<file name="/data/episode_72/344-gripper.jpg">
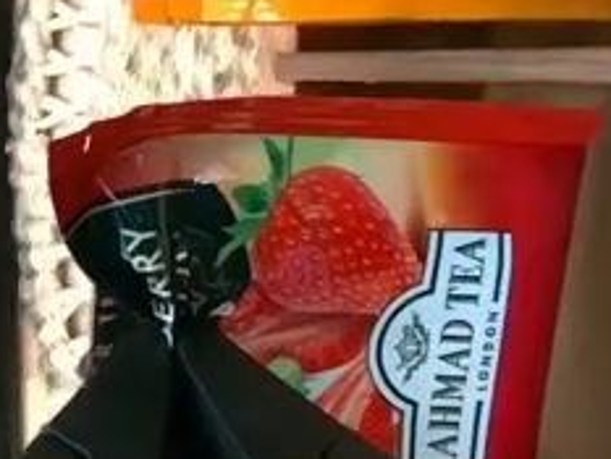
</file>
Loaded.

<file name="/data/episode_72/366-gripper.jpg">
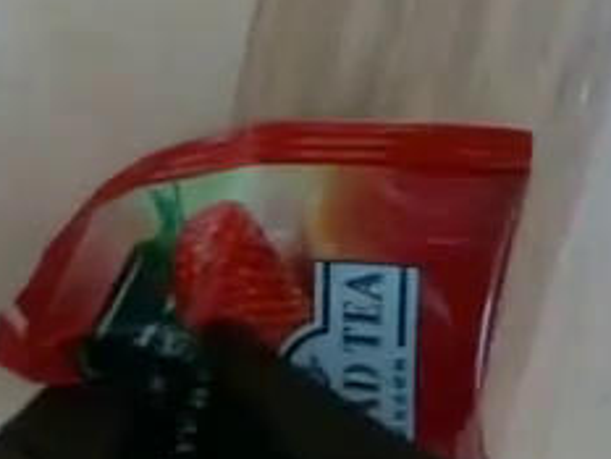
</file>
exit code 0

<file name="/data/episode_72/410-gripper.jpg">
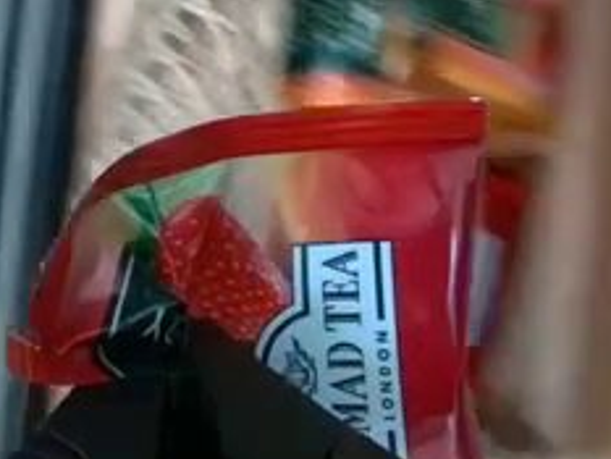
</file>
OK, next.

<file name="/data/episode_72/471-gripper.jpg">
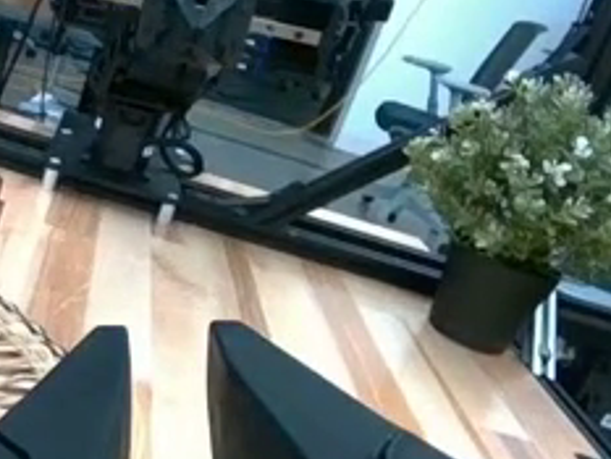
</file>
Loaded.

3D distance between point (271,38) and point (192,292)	191 mm
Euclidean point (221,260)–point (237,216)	83 mm
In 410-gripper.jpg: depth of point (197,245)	106 mm
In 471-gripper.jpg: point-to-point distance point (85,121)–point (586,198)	436 mm
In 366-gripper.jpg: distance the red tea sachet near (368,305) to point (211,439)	23 mm
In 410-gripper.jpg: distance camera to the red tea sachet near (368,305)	110 mm
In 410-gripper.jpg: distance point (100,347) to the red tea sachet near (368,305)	34 mm
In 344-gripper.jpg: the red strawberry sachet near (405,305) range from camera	116 mm
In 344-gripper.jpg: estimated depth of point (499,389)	122 mm
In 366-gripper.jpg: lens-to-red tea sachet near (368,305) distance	98 mm
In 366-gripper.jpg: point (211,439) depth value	94 mm
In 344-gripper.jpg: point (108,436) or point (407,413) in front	point (108,436)
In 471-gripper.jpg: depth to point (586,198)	675 mm
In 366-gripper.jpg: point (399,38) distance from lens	106 mm
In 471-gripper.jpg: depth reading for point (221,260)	716 mm
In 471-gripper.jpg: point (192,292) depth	626 mm
